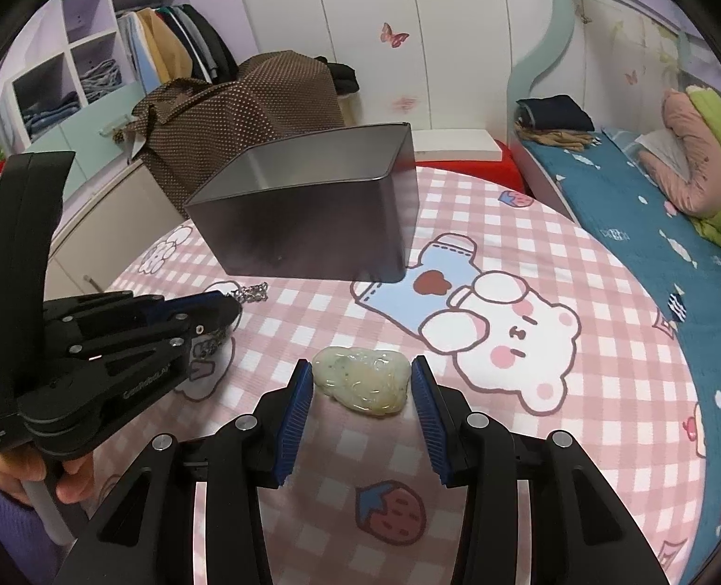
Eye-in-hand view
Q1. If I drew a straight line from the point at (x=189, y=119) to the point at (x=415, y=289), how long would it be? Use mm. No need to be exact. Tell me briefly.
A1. It's about 821 millimetres.

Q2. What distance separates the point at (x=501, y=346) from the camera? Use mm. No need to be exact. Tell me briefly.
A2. Roughly 132 millimetres from the viewpoint.

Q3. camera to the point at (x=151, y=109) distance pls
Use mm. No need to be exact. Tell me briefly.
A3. The point at (x=151, y=109) sits about 610 millimetres away.

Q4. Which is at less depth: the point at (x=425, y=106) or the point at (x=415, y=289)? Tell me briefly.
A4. That's the point at (x=415, y=289).

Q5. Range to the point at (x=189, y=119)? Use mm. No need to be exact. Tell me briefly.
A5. Approximately 597 millimetres.

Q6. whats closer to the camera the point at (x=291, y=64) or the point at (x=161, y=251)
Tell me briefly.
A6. Closer: the point at (x=161, y=251)

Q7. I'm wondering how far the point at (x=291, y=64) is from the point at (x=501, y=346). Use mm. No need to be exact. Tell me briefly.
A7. roughly 989 millimetres

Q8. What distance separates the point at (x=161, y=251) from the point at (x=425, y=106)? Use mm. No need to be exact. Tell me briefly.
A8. Best guess: 1321 millimetres.

